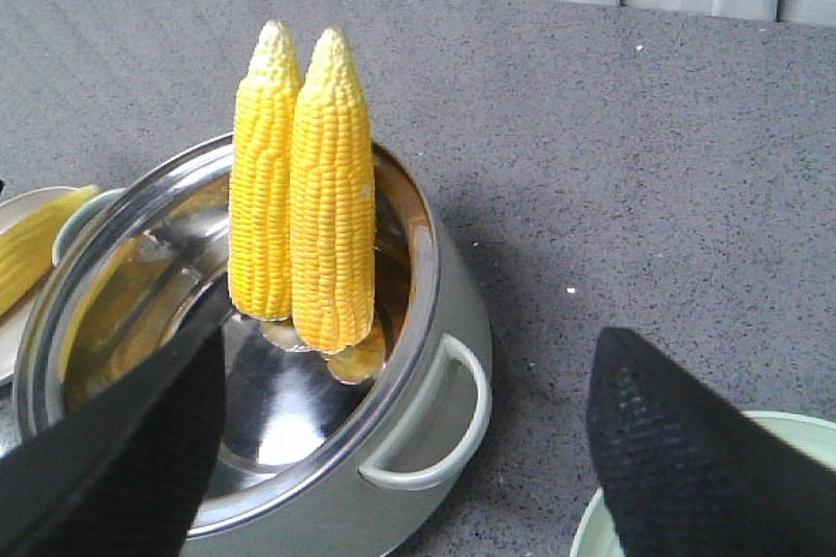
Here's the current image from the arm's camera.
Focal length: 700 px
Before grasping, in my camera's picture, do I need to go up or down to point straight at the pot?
Down.
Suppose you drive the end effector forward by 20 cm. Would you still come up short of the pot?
Nope.
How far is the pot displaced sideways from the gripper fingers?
Left 3.1 cm.
